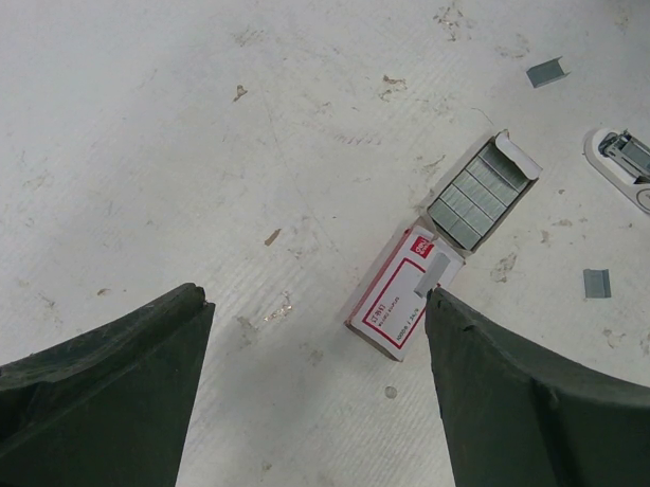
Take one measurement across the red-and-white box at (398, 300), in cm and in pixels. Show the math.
Physical span ≈ 6.8 cm
Edges: (371, 343), (438, 238)
Span in the image = √((438 - 371)² + (343 - 238)²) = 125 px
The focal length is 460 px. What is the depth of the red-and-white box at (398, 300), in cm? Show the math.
Depth = focal length × physical span / span in the image = 460 × 6.8 / 125 = 25.0 cm
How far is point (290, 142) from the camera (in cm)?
27.8
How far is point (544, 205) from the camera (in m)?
0.288
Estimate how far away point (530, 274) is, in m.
0.278
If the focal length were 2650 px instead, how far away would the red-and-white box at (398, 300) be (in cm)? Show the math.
Depth = focal length × physical span / span in the image = 2650 × 6.8 / 125 = 144.2 cm
